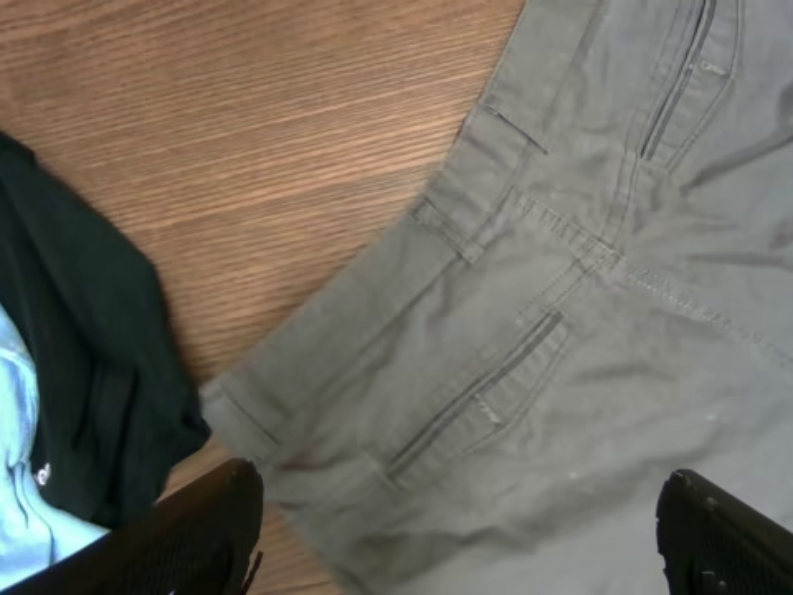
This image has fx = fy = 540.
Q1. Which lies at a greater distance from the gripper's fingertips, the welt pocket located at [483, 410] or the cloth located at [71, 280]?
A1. cloth

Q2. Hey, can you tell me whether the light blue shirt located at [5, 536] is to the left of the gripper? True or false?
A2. true

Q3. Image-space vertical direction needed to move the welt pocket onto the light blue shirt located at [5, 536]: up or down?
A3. down

